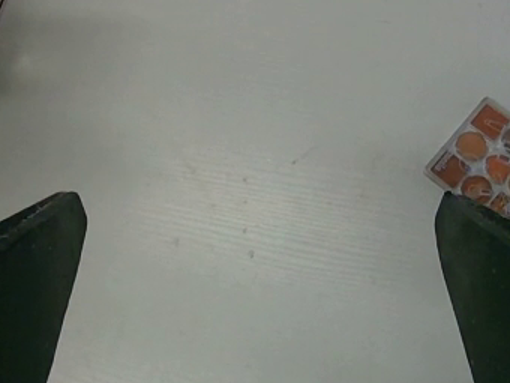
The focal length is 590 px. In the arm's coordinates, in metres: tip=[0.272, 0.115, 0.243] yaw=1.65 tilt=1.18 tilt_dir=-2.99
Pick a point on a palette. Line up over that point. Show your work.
Palette: at (495, 161)
Going straight down, the gripper lands at: (328, 273)
Offset right in the picture: about 0.109 m
Offset up in the picture: about 0.068 m
Picture right, in the arm's axes = (cos(yaw), sin(yaw)) = (cos(1.65), sin(1.65)) = (-0.079, 0.997)
Picture up, in the arm's axes = (-sin(yaw), cos(yaw)) = (-0.997, -0.079)
Move = offset right * picture right + offset up * picture up = 0.109 * (-0.079, 0.997) + 0.068 * (-0.997, -0.079) = (-0.076, 0.103) m
Target = tip + move = (0.272, 0.115) + (-0.076, 0.103) = (0.196, 0.218) m
Distance to move = sqrt((-0.076)^2 + 0.103^2) = 0.128 m
Lined up before moving (within 0.02 m)? 0.128 >= 0.02, so no
